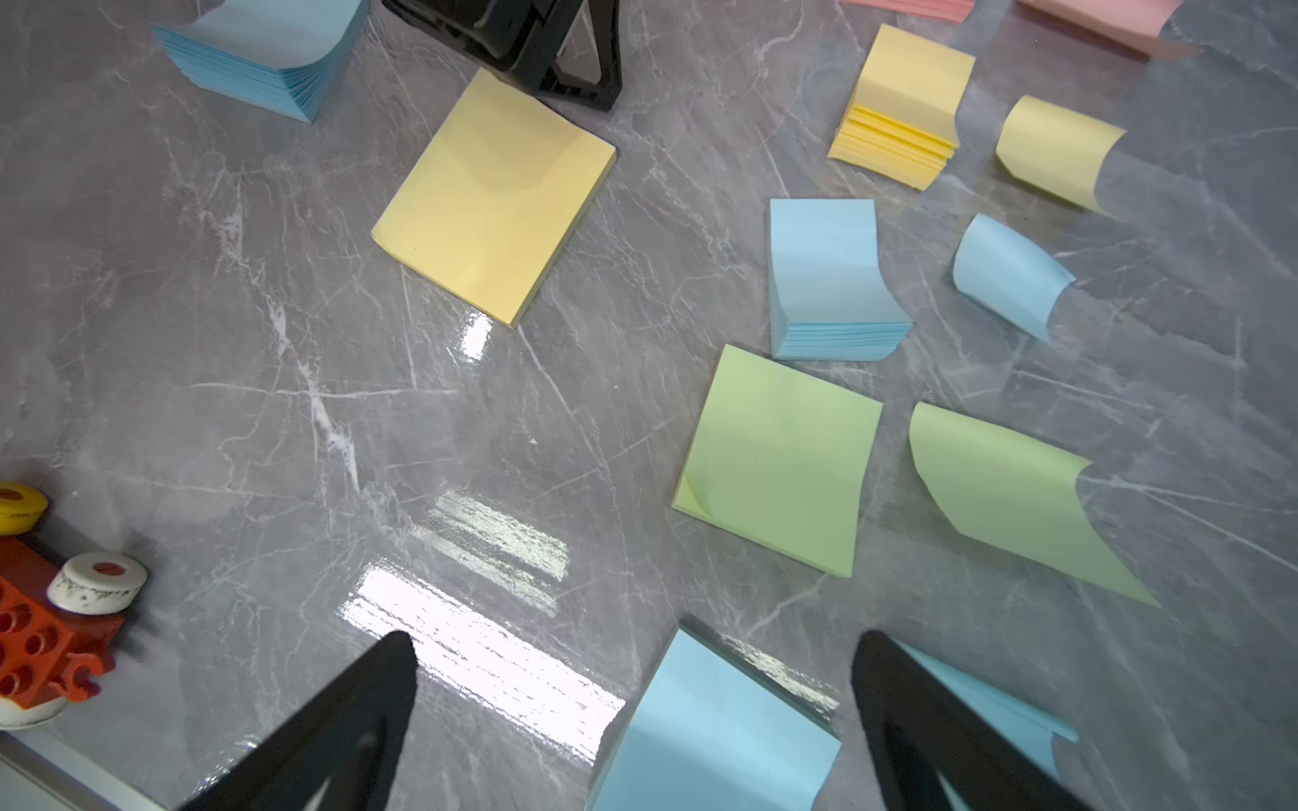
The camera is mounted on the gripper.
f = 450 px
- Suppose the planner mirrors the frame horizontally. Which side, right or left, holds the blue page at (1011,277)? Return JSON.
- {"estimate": "left"}
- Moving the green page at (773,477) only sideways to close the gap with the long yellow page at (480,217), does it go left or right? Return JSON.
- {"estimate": "left"}
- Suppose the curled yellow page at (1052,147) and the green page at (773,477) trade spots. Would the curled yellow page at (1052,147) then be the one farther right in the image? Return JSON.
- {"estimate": "no"}
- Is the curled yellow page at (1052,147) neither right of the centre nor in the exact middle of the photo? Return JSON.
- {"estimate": "no"}
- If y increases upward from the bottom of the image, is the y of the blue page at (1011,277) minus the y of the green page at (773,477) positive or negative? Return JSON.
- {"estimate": "positive"}
